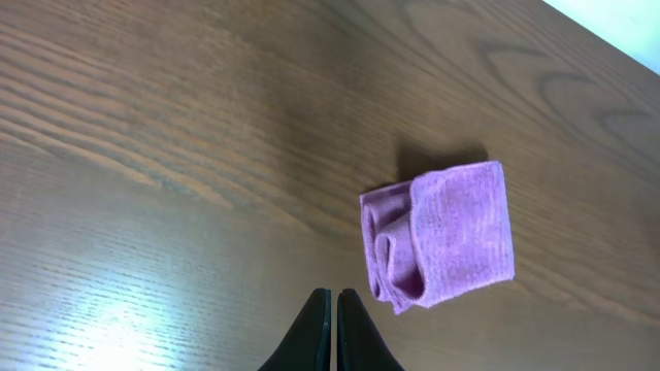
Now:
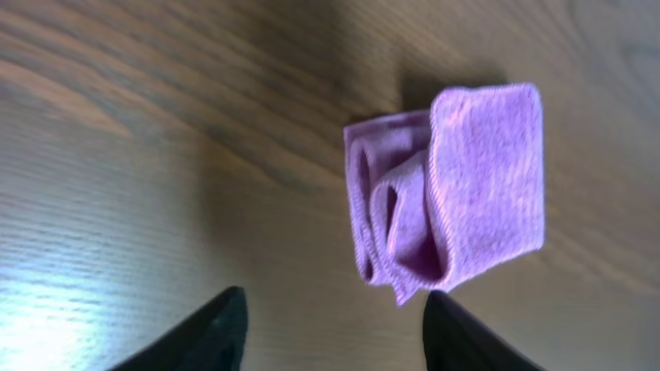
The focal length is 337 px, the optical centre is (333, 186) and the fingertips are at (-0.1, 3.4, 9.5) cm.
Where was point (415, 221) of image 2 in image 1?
[407, 258]
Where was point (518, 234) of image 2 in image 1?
[489, 268]
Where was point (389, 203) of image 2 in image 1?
[387, 246]
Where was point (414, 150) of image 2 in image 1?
[405, 210]
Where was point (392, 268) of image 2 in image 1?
[391, 289]
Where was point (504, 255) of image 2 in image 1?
[477, 282]
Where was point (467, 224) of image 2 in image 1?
[446, 260]
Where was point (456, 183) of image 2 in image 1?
[435, 232]
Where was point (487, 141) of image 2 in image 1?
[459, 202]
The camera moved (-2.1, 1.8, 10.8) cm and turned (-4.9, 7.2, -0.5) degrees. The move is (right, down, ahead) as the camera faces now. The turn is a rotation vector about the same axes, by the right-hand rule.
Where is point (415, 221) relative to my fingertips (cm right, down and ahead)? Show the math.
Match in image 1: (407, 258)
Lens distortion: small
With the camera's turn undone = (407, 258) rotated by (4.9, -7.2, 0.5) degrees = (362, 228)
Shift in x = 362 - 415 = -53 px
Pixels from centre = 362 - 333 = 29 px
Depth = (focal length × move right - pixels from centre × move ahead) / shift = (337 × (-2.1) - 29 × 10.8) / (-53) = (-707.7 - 313.2) / (-53) = -1020.9 / (-53) = 19.3 cm
Right of the camera = (x - centre x) × depth / focal length = (415 - 333) × 19.3 / 337 = 4.7 cm
Down from the camera = (y - centre y) × depth / focal length = (221 - 186) × 19.3 / 337 = 2.0 cm
From the fingertips = (right, down, depth) - fingertips = (4.7, 2.0, 19.3) - (-0.1, 3.4, 9.5) = (4.8, -1.4, 9.8) cm
Would the fingertips close on that exact spot? no
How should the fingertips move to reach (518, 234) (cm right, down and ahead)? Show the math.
Match in image 1: (489, 268)
Lens distortion: small
With the camera's turn undone = (489, 268) rotated by (4.9, -7.2, 0.5) degrees = (438, 236)
Shift in x = 438 - 518 = -80 px
Pixels from centre = 438 - 333 = 105 px
Depth = (focal length × move right - pixels from centre × move ahead) / shift = (337 × (-2.1) - 105 × 10.8) / (-80) = (-707.7 - 1134) / (-80) = -1841.7 / (-80) = 23.0 cm
Right of the camera ≈ 12.8 cm
Down from the camera ≈ 3.3 cm
From the fingertips = (right, down, depth) - fingertips = (12.8, 3.3, 23.0) - (-0.1, 3.4, 9.5) = (12.9, -0.1, 13.5) cm
Would the fingertips close on that exact spot? no
